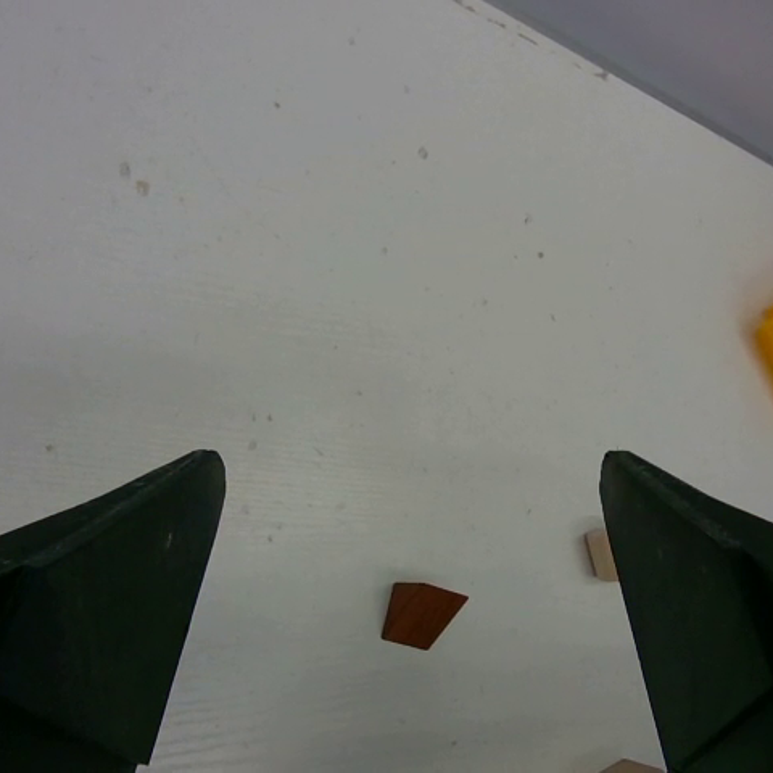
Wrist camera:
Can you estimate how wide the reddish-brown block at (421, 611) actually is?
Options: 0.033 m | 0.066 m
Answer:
0.033 m
